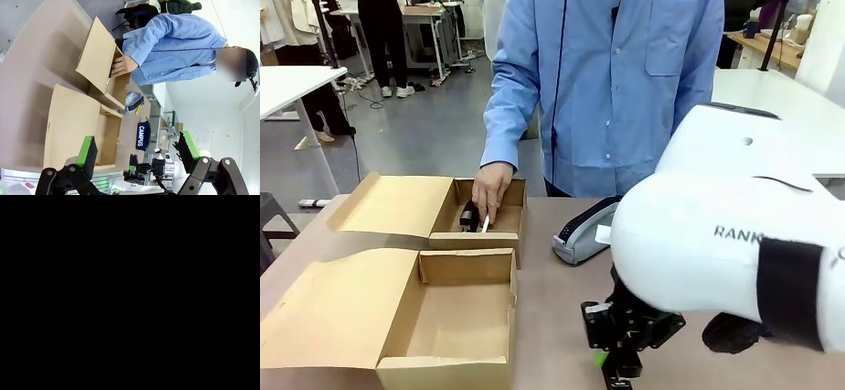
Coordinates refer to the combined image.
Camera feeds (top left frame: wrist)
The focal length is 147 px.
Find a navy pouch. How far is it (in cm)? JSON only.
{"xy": [142, 136], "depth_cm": 107.9}
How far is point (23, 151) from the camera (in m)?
0.321
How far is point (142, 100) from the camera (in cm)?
96.4
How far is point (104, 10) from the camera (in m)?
1.873
